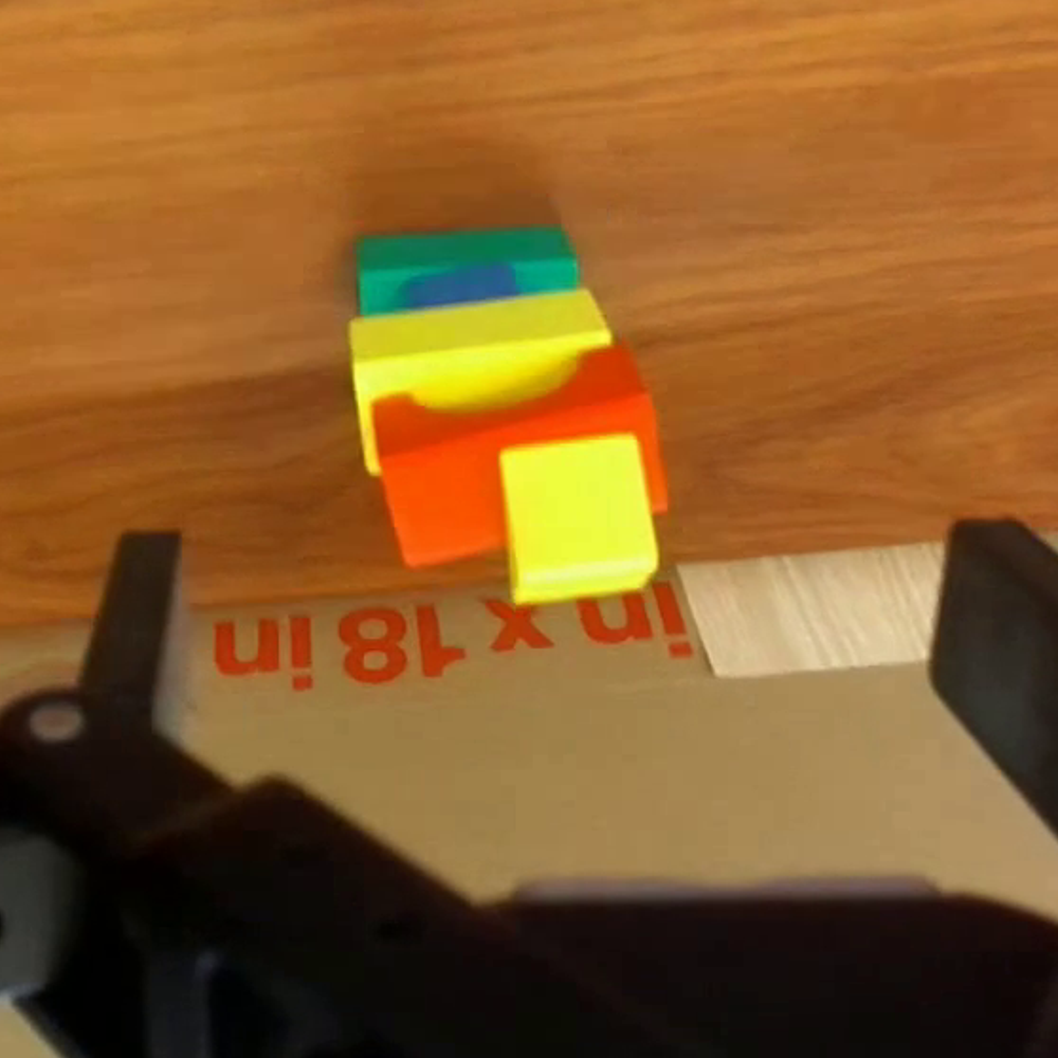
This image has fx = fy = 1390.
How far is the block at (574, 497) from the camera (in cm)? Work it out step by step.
Physical span ≈ 3.5 cm
Endpoints: (567, 439), (588, 595)
Apparent span = √((588 − 567)² + (595 − 439)²) = 157 px
Distance = focal length × physical span / apparent span = 1390 × 3.5 / 157 = 31.0 cm
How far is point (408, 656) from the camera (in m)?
0.46
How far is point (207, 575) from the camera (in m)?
0.46
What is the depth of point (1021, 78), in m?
0.38
